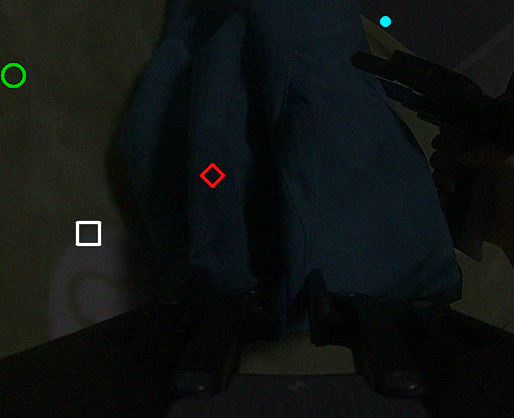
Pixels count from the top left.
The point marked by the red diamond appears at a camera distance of 0.17m.
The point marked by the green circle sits 0.16m from the camera.
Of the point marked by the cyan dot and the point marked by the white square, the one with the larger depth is the point marked by the cyan dot.
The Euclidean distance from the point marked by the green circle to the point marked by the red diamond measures 0.14m.
